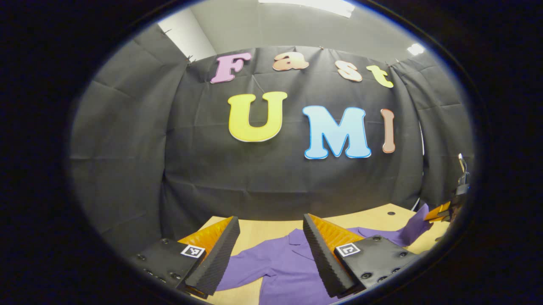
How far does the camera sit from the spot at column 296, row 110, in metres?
0.381 metres from the camera.
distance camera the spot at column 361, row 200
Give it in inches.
About 15.3 inches from the camera.
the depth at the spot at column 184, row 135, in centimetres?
I'd say 38.4 centimetres.
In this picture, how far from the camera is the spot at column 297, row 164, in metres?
0.389 metres from the camera.
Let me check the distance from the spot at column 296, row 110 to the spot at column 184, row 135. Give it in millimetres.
roughly 373 millimetres
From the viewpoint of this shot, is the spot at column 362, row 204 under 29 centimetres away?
no
